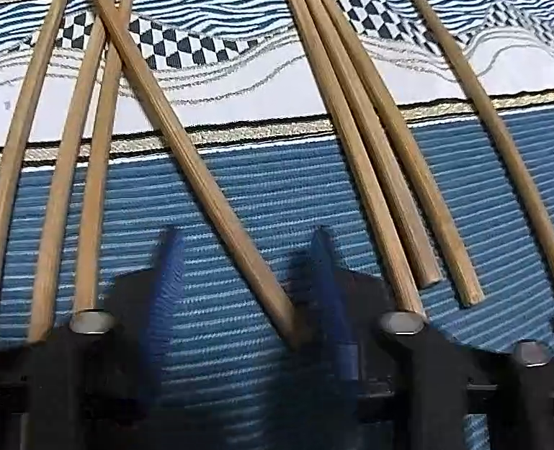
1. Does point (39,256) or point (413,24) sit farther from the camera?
point (413,24)
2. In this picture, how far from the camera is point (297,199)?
about 15.0 centimetres
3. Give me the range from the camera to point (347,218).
about 15.1 centimetres
